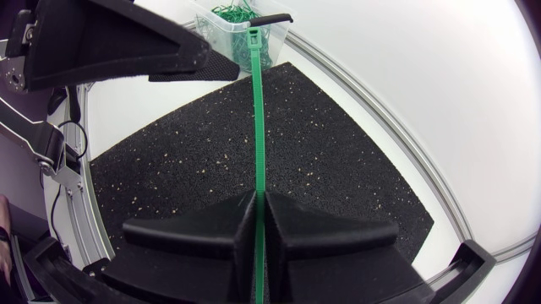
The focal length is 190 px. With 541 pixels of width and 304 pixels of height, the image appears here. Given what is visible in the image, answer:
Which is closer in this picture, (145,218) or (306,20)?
(145,218)

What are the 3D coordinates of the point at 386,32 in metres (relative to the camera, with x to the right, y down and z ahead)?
(0.301, -0.267, 0.337)

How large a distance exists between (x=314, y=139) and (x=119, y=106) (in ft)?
1.620

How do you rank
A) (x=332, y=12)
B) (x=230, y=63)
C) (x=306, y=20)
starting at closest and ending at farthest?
1. (x=230, y=63)
2. (x=332, y=12)
3. (x=306, y=20)

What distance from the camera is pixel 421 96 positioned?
1.130 feet

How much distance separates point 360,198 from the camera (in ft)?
1.091

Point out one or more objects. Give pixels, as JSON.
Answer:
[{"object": "transparent bin", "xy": [221, 26]}, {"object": "strap", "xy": [259, 127]}]

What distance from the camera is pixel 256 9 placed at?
17.80 inches

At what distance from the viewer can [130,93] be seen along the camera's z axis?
1.396ft

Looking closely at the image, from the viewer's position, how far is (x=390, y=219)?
0.312 metres

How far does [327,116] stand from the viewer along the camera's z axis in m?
0.425

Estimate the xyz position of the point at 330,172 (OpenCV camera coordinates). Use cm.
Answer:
(13.1, 5.9, 35.5)

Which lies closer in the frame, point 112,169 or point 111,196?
point 111,196

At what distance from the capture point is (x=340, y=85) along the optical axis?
0.508 meters

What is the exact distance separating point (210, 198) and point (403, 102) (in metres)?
0.510

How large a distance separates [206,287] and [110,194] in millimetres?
390

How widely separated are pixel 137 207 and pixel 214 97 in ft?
0.942

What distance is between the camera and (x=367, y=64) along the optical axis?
44.0cm
